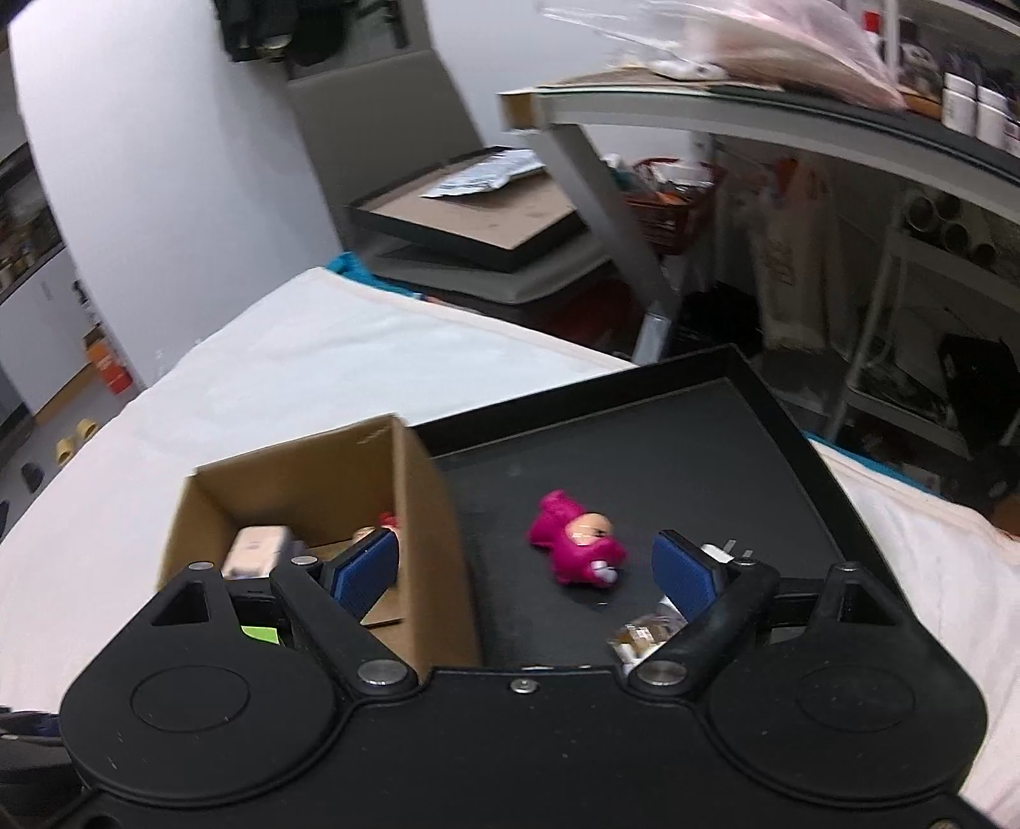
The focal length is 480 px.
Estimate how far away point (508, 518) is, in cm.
31.2
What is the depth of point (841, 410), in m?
0.61
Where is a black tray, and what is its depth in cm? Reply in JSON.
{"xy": [685, 444], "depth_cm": 32.6}
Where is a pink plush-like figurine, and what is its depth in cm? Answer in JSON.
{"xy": [579, 539], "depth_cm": 25.6}
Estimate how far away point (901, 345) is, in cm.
55.2
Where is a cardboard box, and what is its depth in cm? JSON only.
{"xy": [327, 484], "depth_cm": 26.9}
